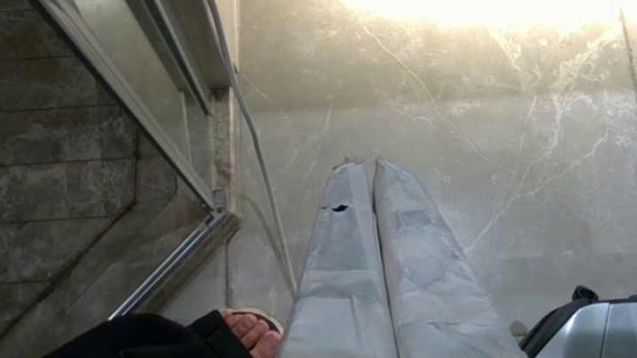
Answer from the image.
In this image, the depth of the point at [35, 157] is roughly 68.2 cm.
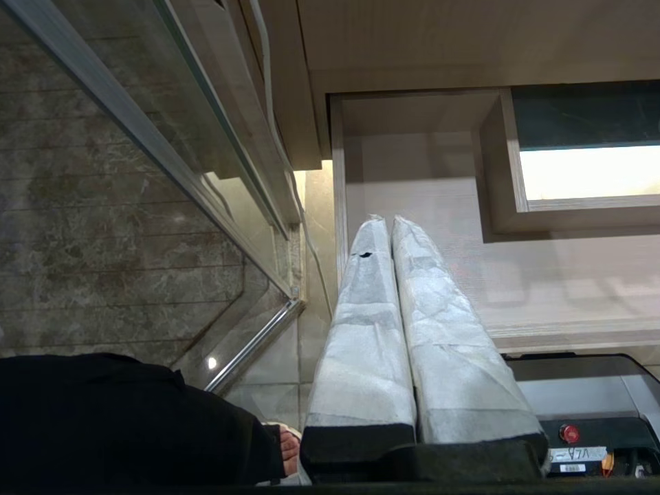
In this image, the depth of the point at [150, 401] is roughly 41.7 cm.
